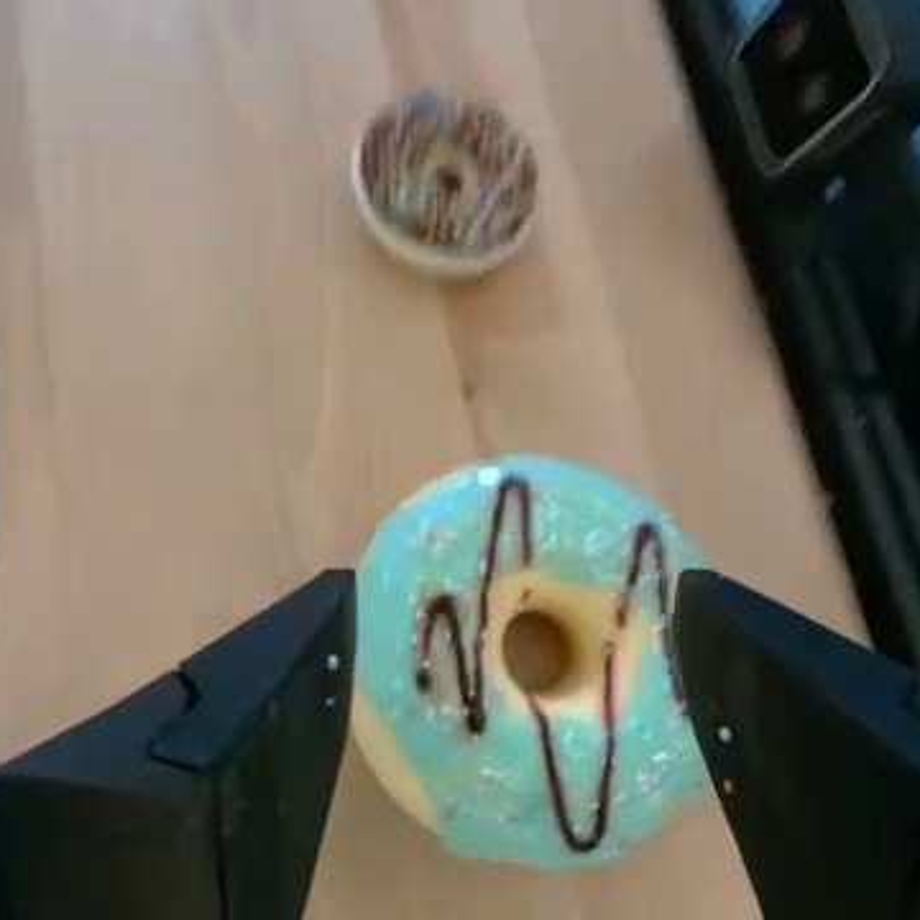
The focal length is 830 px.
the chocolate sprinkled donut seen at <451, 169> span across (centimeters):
4
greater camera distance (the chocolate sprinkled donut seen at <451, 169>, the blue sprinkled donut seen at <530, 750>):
chocolate sprinkled donut
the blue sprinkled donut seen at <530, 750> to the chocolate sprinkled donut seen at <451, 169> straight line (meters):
0.14
